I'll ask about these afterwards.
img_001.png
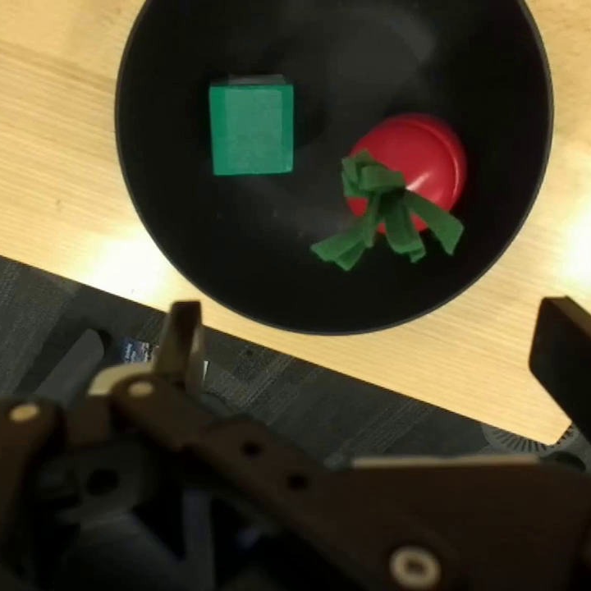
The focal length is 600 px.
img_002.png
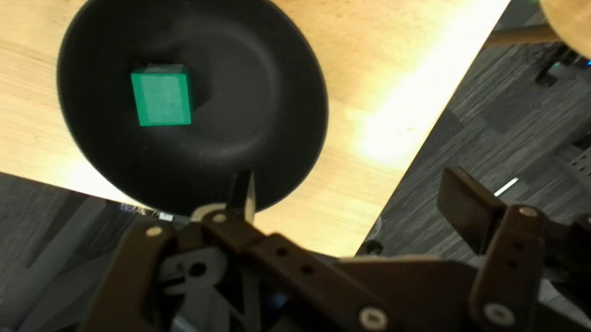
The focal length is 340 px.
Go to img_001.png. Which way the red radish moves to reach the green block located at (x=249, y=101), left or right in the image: left.
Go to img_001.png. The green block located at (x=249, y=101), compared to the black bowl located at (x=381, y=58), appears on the left side in the image.
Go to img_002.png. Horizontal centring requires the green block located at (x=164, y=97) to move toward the right.
